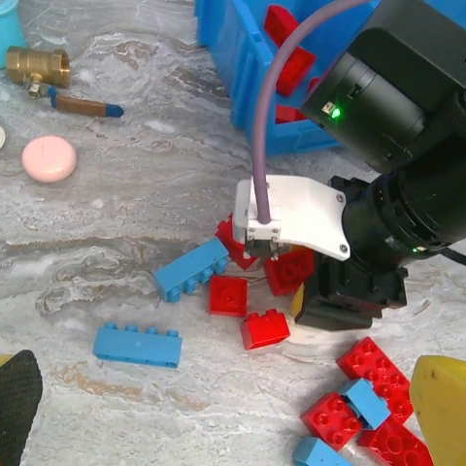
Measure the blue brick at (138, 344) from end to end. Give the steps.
Physical size ≈ 6.4 cm
Edge pixels: (95, 340), (181, 349)
Size in pixels = √((181 - 95)² + (349 - 340)²) = 86 px
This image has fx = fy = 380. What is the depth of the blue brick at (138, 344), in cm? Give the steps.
Depth = focal length × physical size / size in pixels = 380 × 6.4 / 86 = 28.3 cm
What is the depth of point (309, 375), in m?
0.32
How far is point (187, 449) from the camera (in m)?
0.28
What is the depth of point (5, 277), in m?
0.32
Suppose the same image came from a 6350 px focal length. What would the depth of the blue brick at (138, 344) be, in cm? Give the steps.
Depth = focal length × physical size / size in pixels = 6350 × 6.4 / 86 = 472.6 cm
